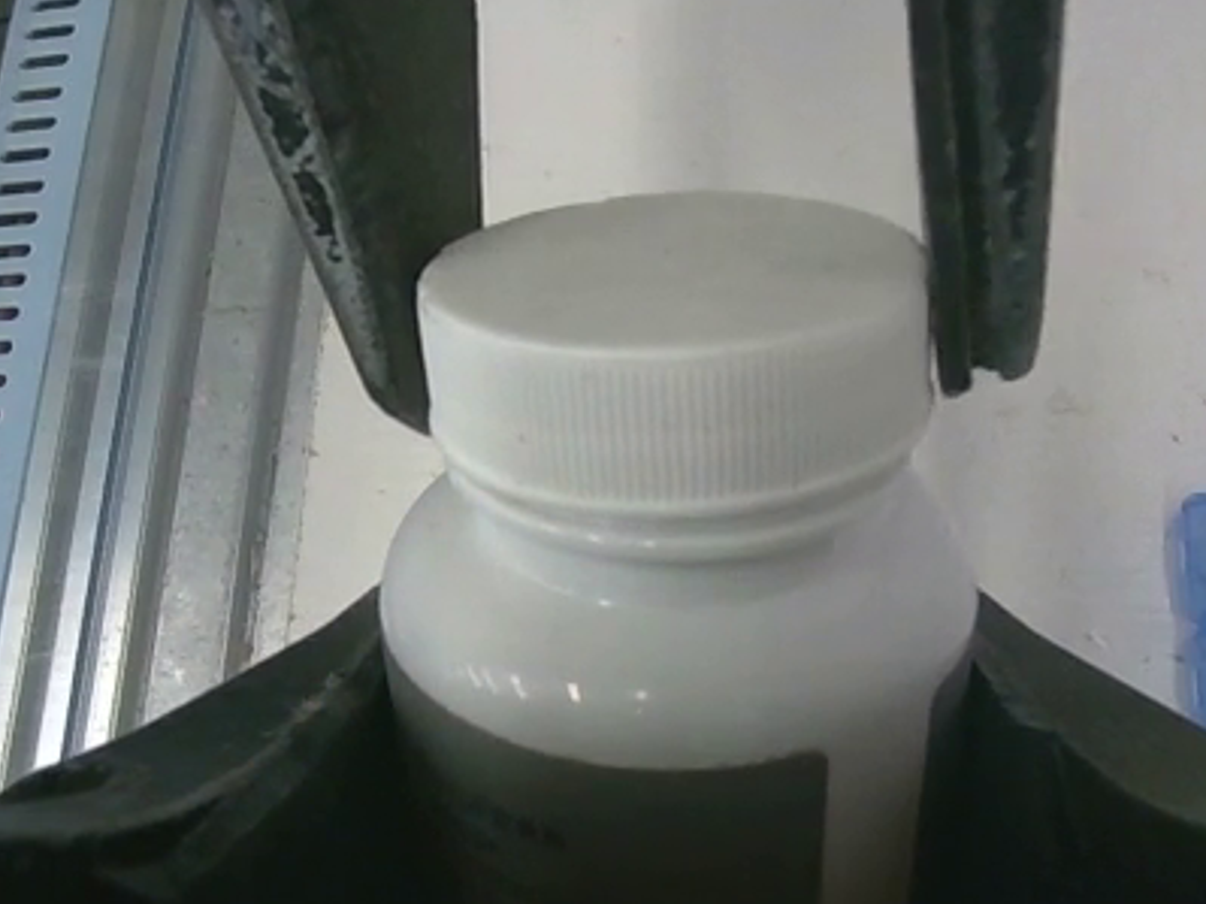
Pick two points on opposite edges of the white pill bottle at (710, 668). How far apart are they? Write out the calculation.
Physical span ≈ 4.6 cm
Edges: (388, 668), (968, 668)
Apparent span = 968 − 388 = 580 px
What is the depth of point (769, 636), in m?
0.081
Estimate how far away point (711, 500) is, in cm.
7.6
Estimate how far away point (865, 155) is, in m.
0.321
